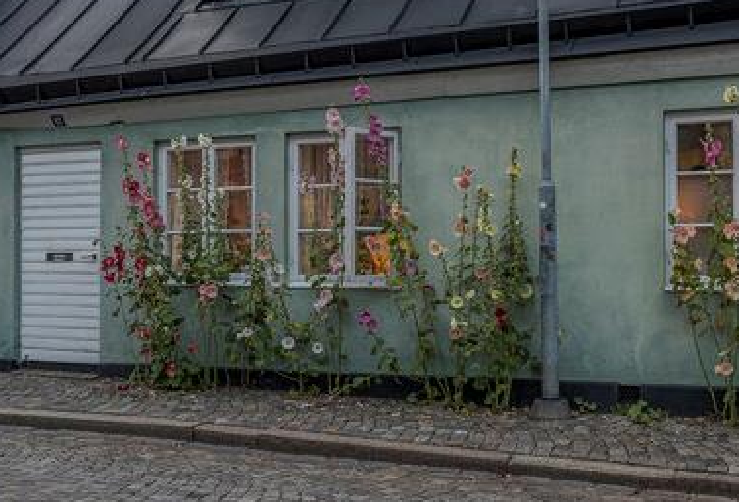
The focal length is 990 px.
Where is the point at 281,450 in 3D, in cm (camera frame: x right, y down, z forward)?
(-58, 131, 661)

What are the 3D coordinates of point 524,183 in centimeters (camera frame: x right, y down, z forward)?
(116, -51, 744)

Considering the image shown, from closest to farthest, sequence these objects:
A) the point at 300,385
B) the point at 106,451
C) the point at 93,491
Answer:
1. the point at 93,491
2. the point at 106,451
3. the point at 300,385

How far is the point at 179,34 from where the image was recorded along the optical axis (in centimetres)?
902

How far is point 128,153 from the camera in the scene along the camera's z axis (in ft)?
29.5

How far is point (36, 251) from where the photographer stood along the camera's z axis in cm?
955

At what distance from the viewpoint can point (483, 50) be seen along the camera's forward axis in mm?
7437

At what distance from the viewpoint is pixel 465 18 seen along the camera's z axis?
7632 mm

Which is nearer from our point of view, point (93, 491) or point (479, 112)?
point (93, 491)

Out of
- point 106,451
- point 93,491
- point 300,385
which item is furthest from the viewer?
point 300,385

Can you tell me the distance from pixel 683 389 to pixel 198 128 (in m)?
4.55

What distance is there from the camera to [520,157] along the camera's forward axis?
24.4ft

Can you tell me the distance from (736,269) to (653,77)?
1457mm

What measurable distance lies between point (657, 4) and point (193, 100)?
401 cm

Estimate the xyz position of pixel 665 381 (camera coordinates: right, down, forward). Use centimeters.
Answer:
(206, 90, 697)

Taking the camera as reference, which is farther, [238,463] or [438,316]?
[438,316]

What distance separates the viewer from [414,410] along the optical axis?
7332mm

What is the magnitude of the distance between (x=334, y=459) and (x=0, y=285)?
4.82m

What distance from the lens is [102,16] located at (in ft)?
32.2

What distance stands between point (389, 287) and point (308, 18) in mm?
2518

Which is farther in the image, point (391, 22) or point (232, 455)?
point (391, 22)

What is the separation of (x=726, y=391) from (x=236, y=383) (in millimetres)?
3931

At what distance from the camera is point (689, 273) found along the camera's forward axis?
665 centimetres
